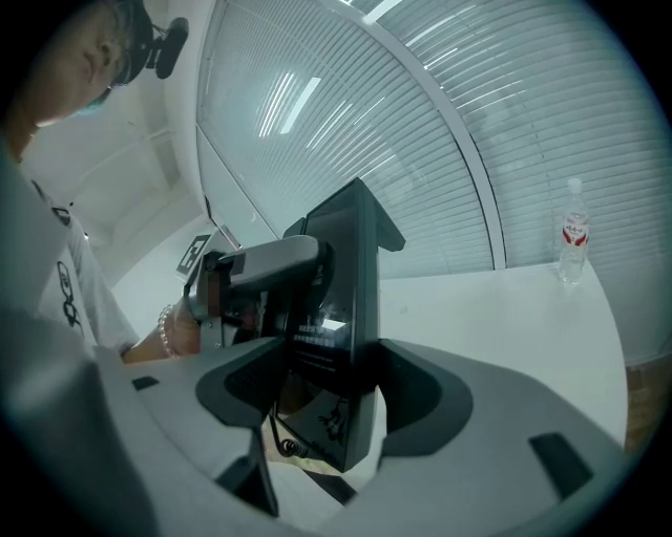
If I'm looking through this camera, how far away is the point at (442, 223)?
Answer: 430 mm
If I'm looking through this camera, how far away is the point at (465, 295)?
Answer: 371 mm
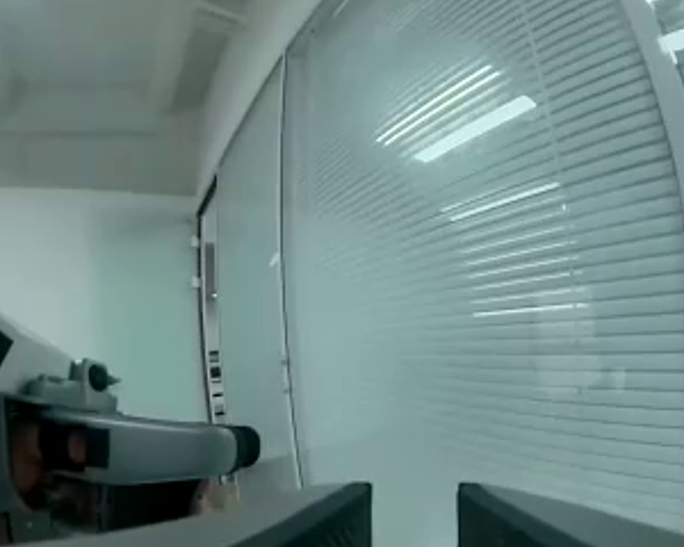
If I'm looking through this camera, how far away is the point at (543, 78)?
Answer: 446 mm
If I'm looking through this camera, how far away is the point at (315, 90)?
Answer: 1102 mm
